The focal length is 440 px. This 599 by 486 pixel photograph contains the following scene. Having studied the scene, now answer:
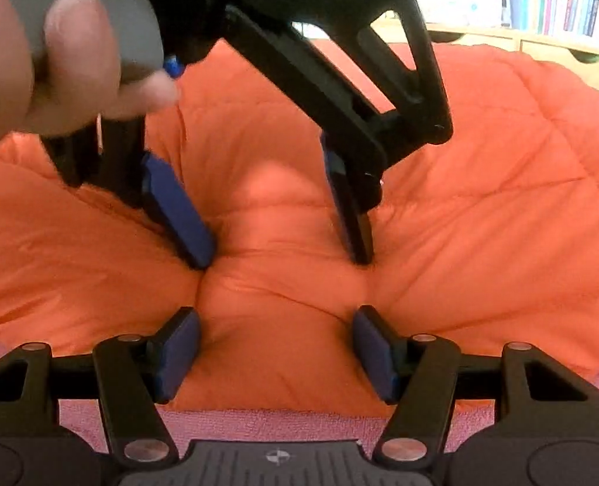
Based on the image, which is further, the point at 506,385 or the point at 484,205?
the point at 484,205

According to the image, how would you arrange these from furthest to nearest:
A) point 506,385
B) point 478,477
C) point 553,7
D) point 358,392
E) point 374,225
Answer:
point 553,7, point 374,225, point 358,392, point 506,385, point 478,477

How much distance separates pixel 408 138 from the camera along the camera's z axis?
0.129 m

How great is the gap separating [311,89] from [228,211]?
0.085 meters

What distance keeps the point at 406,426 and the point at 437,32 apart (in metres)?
0.585

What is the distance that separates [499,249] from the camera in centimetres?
15.5

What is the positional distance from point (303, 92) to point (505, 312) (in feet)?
0.341

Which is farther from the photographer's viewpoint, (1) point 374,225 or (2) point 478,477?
(1) point 374,225

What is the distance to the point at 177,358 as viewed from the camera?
10.6 centimetres

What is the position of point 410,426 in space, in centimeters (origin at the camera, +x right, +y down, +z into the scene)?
(1.8, 3.0, 6.5)

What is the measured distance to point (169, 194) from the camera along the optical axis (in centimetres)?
16.7

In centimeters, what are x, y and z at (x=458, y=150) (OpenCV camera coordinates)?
(7.3, -4.1, 18.7)

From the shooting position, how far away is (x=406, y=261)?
16.1 cm

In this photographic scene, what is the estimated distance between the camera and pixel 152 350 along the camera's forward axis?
3.71 inches

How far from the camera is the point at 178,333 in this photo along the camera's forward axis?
0.111 meters

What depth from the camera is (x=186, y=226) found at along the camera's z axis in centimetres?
17.3

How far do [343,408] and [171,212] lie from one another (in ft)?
0.322

